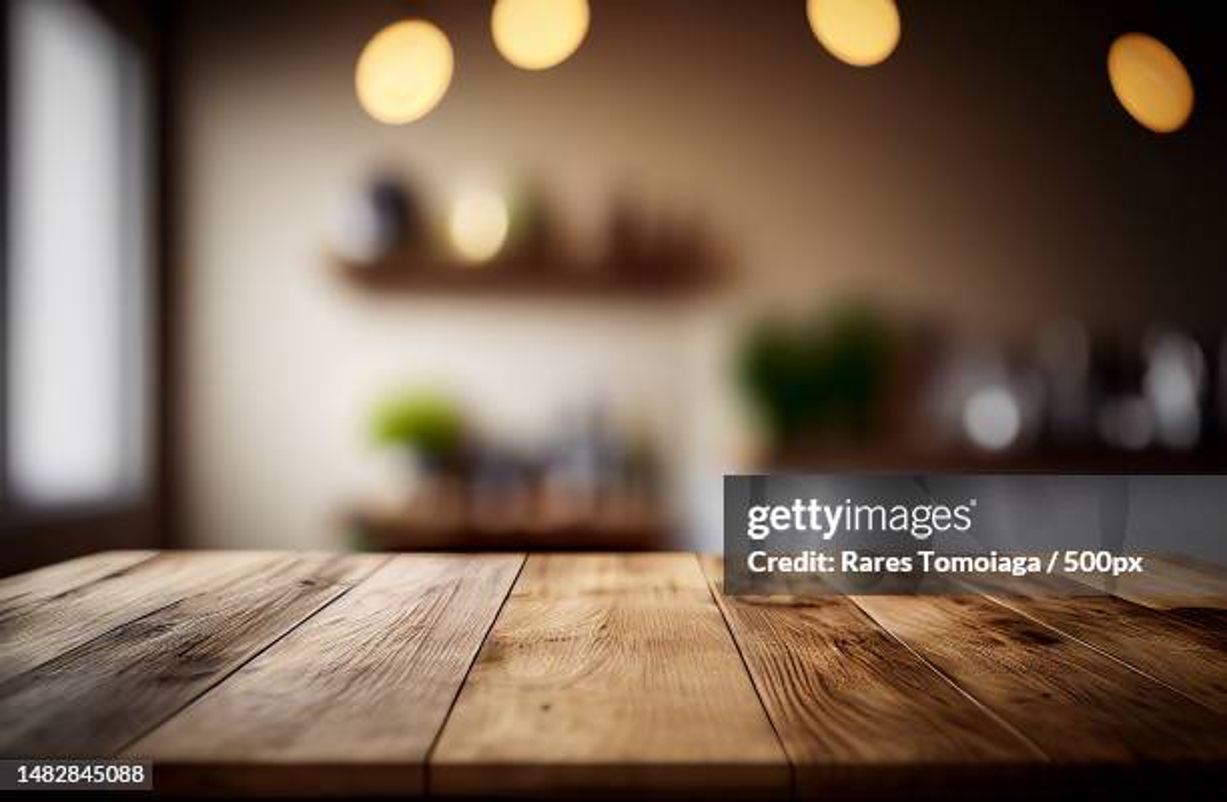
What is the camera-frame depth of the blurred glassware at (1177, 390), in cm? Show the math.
Edge pixels: (1178, 333), (1171, 447)
Physical size parallel to the image plane ≈ 36.5 cm
Size in pixels = sqrt((1178 - 1171)^2 + (447 - 333)^2) = 114 px
Focal length ≈ 950 px
Depth = focal length * physical size / size in pixels = 950 * 36.5 / 114 = 304.2 cm
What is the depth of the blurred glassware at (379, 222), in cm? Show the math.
Edge pixels: (379, 171), (379, 262)
Physical size parallel to the image plane ≈ 28.2 cm
Size in pixels = 262 - 171 = 91 px
Depth = focal length * physical size / size in pixels = 950 * 28.2 / 91 = 294.4 cm
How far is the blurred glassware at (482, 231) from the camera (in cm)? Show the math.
Edge pixels: (478, 190), (478, 264)
Physical size parallel to the image plane ≈ 23.1 cm
Size in pixels = 264 - 190 = 74 px
Depth = focal length * physical size / size in pixels = 950 * 23.1 / 74 = 296.6 cm
